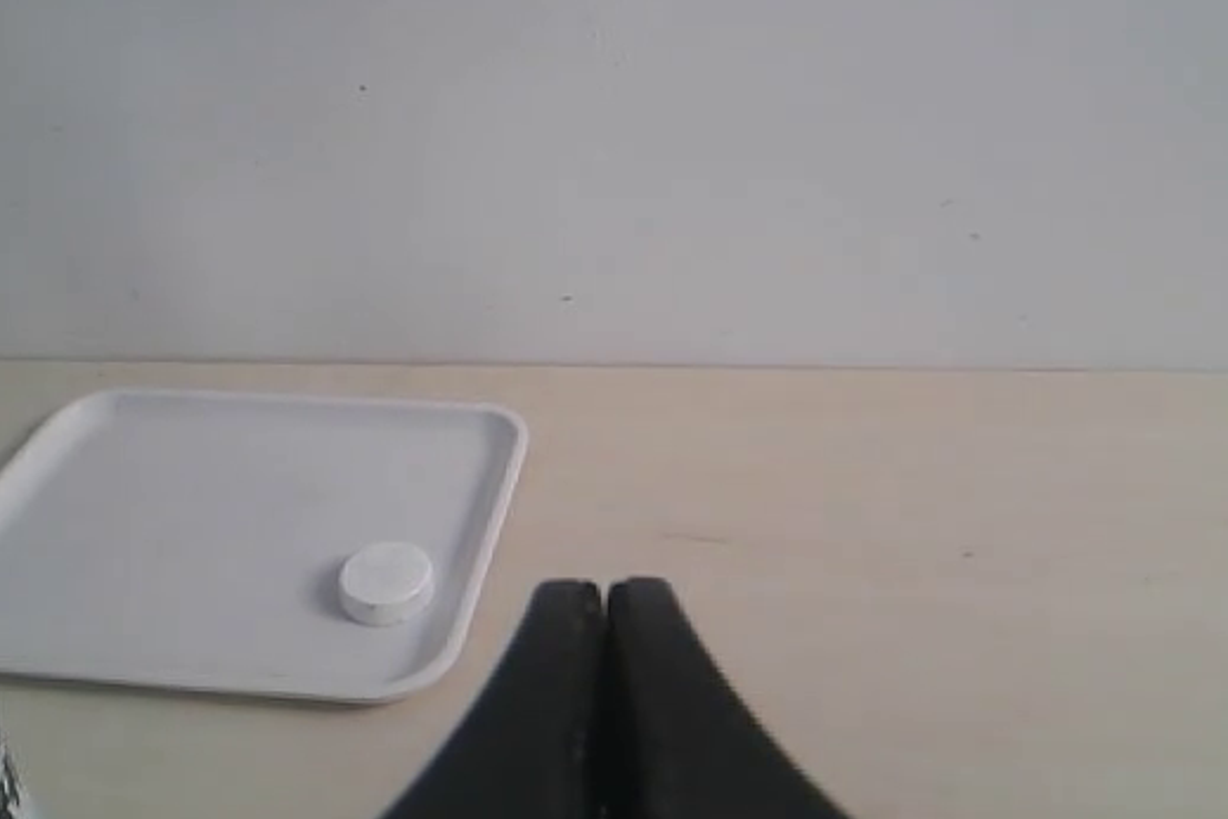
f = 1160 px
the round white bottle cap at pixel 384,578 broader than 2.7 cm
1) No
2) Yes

2

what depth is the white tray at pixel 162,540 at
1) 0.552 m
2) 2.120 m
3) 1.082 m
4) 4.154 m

1

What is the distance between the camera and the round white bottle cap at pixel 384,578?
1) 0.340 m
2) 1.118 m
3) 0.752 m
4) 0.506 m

4

